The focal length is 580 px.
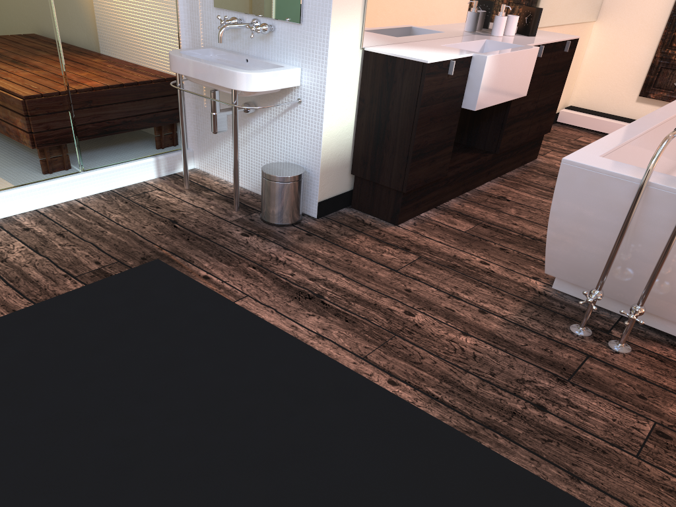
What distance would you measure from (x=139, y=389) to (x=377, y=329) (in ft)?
5.20

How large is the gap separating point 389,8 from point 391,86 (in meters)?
0.40

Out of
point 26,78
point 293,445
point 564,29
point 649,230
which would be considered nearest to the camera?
point 293,445

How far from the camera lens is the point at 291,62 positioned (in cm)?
284

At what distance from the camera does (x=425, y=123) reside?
2.86 m

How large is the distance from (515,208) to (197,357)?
298 cm

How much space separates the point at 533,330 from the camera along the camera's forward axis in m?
2.37

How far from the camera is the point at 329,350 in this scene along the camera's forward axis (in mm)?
2153

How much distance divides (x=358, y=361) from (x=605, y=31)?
172 inches

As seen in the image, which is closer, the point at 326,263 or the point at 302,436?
the point at 302,436

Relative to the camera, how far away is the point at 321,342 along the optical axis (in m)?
2.19

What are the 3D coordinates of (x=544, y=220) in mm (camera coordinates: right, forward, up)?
(1187, 3355, 325)

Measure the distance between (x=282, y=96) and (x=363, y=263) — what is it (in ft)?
3.17

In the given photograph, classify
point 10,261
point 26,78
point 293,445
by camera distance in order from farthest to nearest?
point 26,78 → point 10,261 → point 293,445

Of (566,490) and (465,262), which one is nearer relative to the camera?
(566,490)

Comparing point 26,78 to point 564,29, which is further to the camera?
point 564,29

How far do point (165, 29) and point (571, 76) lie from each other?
143 inches

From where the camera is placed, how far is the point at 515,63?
316 cm

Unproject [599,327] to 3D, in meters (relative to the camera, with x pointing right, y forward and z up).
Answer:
(1.08, 2.42, -0.21)

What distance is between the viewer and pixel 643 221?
82.9 inches

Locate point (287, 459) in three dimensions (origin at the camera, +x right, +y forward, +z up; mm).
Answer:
(-59, 687, -214)

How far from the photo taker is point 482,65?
9.57 feet

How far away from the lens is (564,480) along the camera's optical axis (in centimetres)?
172
